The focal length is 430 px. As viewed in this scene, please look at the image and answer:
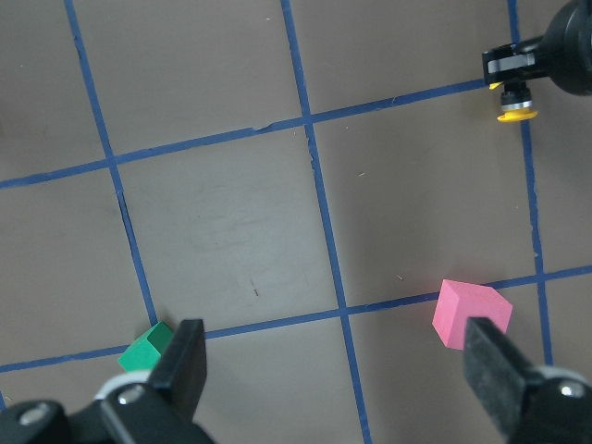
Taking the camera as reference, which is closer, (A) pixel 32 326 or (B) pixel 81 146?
(B) pixel 81 146

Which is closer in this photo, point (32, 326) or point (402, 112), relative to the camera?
point (402, 112)

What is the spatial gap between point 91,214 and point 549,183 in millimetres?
544

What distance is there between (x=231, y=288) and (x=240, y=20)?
31.1 centimetres

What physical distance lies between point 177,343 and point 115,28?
474mm

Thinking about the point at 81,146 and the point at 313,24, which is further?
the point at 81,146

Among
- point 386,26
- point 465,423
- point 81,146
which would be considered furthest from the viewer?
point 465,423

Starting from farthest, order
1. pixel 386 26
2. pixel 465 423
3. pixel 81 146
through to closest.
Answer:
pixel 465 423 → pixel 81 146 → pixel 386 26

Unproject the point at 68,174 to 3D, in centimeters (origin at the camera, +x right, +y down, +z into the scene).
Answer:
(-28.2, -5.6, 52.0)

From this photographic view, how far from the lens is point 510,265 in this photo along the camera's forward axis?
0.52 metres

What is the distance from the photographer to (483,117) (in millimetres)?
486

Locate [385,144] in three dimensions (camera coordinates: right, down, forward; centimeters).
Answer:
(9.4, -8.7, 49.7)

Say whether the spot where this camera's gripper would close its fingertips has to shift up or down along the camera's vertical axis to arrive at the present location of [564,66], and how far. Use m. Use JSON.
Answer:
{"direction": "up", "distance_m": 0.149}

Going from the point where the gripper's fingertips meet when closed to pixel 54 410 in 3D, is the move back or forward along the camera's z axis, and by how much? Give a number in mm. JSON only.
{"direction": "back", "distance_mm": 65}

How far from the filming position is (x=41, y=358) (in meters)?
0.57

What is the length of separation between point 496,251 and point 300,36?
33.6 centimetres

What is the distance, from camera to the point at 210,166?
20.09 inches

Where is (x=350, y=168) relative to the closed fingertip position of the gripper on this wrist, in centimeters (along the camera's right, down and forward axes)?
(4.3, -9.9, 34.4)

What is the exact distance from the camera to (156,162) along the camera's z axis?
0.51m

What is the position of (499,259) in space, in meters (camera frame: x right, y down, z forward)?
(0.234, 0.046, 0.515)

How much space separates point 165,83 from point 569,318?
0.56 meters

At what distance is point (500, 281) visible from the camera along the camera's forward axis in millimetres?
520

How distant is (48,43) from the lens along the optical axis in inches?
19.39

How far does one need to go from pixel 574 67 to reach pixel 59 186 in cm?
53.7

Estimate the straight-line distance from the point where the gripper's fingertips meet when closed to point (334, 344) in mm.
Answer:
404

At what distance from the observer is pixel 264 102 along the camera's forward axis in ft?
1.62

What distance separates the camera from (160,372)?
0.365 ft
